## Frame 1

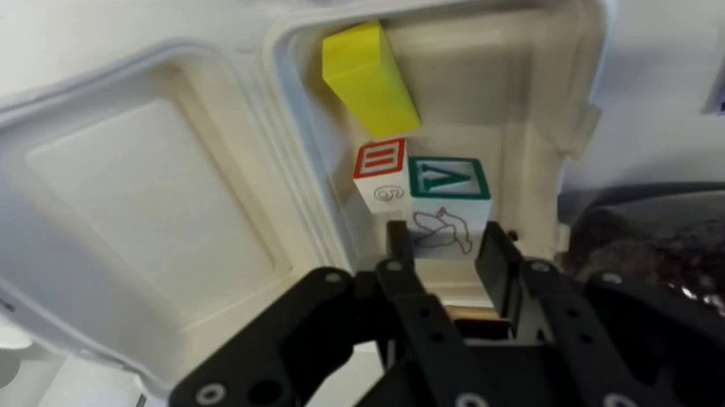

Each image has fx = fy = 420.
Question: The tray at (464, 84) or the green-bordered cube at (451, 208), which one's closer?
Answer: the green-bordered cube

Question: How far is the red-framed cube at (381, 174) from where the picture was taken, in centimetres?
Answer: ~22.8 cm

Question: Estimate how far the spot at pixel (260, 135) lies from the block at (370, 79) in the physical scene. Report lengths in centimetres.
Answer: ~7.0 cm

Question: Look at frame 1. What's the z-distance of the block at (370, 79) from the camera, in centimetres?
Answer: ~19.3 cm

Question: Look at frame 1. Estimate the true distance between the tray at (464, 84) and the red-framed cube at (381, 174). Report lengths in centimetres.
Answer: ~6.4 cm

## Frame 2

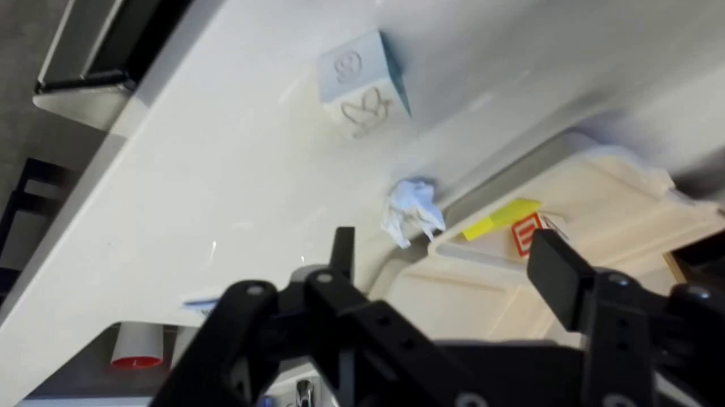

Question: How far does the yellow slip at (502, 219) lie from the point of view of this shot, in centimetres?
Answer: ~30.3 cm

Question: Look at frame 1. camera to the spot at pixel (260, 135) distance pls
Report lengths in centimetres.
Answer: ~22.4 cm

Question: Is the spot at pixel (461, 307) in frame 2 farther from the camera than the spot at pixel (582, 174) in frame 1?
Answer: yes

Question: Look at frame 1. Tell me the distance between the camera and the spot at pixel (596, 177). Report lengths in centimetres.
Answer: ~26.0 cm

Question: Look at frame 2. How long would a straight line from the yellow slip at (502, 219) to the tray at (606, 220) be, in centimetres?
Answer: ~13.5 cm

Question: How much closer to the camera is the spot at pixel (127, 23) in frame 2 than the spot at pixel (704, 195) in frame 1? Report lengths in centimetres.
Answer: 4.4 cm

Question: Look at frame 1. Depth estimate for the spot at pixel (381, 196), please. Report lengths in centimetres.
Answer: ~24.0 cm

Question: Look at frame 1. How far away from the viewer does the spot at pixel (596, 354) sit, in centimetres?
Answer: ~8.3 cm

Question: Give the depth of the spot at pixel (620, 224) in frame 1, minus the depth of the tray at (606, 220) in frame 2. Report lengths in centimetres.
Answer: -13.4 cm

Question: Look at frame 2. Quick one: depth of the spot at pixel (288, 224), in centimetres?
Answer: ~30.3 cm

